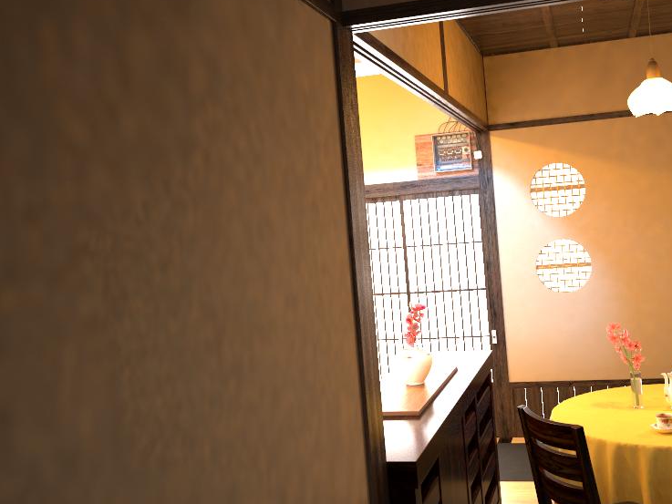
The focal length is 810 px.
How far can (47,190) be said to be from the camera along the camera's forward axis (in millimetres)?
1193

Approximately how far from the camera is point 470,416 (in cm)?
404

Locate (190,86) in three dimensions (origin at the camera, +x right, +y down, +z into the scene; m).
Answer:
(-0.29, -0.33, 1.63)

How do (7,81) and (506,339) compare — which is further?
(506,339)

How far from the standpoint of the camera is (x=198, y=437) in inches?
61.9

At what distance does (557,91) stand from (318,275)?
14.6 feet

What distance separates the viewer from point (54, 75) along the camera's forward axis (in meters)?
1.22

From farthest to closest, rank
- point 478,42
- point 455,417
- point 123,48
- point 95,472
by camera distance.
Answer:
point 478,42 > point 455,417 > point 123,48 > point 95,472

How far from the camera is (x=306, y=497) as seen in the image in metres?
2.09

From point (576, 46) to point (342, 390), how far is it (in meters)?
4.56

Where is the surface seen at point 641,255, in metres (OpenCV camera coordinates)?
(2.32, 0.03, 6.04)

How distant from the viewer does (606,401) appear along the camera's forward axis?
4460mm

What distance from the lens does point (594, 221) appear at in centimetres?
613

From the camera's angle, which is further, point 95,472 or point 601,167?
point 601,167

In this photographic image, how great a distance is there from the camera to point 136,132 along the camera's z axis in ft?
4.68

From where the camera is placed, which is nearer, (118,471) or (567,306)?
(118,471)

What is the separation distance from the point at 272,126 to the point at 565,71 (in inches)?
183

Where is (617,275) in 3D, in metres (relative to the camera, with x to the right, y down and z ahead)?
(2.16, 0.18, 6.10)

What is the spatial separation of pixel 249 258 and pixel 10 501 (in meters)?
0.85

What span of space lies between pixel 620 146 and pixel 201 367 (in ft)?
16.9

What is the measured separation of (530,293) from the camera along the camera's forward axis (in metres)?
6.31

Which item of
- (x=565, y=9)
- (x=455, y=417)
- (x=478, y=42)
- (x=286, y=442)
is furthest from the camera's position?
(x=478, y=42)

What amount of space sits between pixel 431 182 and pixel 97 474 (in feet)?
17.8
